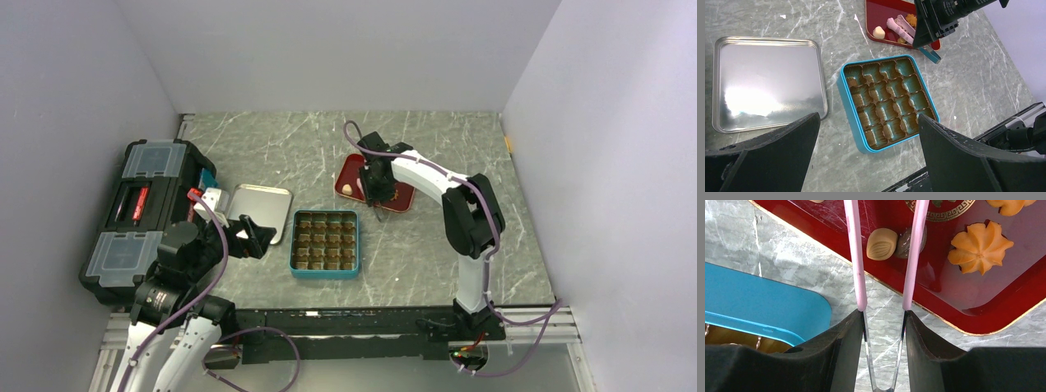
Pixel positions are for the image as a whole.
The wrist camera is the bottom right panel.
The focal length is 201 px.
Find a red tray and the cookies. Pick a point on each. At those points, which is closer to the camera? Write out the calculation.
Red tray: pixel (1015, 312), depth ≈ 17.0 cm
Cookies: pixel (978, 248), depth ≈ 14.4 cm
Compare the depths: 14.4 < 17.0
Closer to the camera: cookies
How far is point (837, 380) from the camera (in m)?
0.078
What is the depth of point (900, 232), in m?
0.154
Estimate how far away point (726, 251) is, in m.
0.175
